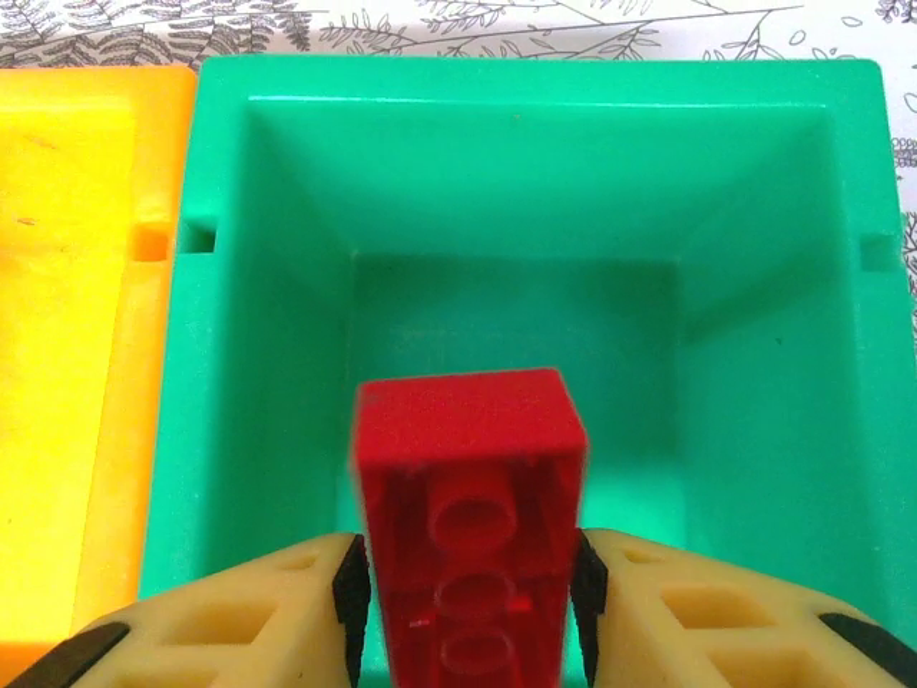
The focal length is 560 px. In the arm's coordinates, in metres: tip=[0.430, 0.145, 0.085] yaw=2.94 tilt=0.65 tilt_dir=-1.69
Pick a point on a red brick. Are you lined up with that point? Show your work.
Red brick: at (470, 457)
Going straight down, the gripper lands at: (469, 556)
Gap right in the image ≈ 0.002 m
Gap up in the image ≈ 0.016 m
Image right, in the arm's axes = (cos(yaw), sin(yaw)) = (cos(2.94), sin(2.94)) = (-0.980, 0.200)
Image up, in the arm's axes = (-sin(yaw), cos(yaw)) = (-0.200, -0.980)
Move = gap right * image right + gap up * image up = 0.002 * (-0.980, 0.200) + 0.016 * (-0.200, -0.980) = (-0.005, -0.015) m
Goal = tip + move = (0.430, 0.145) + (-0.005, -0.015) = (0.425, 0.130) m
Distance to move = sqrt((-0.005)^2 + (-0.015)^2) = 0.016 m
Lined up (within 0.02 m)? 0.016 < 0.02, so yes
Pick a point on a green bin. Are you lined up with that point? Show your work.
Green bin: at (775, 357)
Going straight down, the gripper lands at: (469, 556)
Gap right in the image ≈ 0.059 m
Gap up in the image ≈ 0.034 m
Image right, in the arm's axes = (cos(yaw), sin(yaw)) = (cos(2.94), sin(2.94)) = (-0.980, 0.200)
Image up, in the arm's axes = (-sin(yaw), cos(yaw)) = (-0.200, -0.980)
Move = gap right * image right + gap up * image up = 0.059 * (-0.980, 0.200) + 0.034 * (-0.200, -0.980) = (-0.065, -0.022) m
Goal = tip + move = (0.430, 0.145) + (-0.065, -0.022) = (0.365, 0.123) m
Distance to move = sqrt((-0.065)^2 + (-0.022)^2) = 0.069 m
Lined up (within 0.02 m)? 0.069 >= 0.02, so no
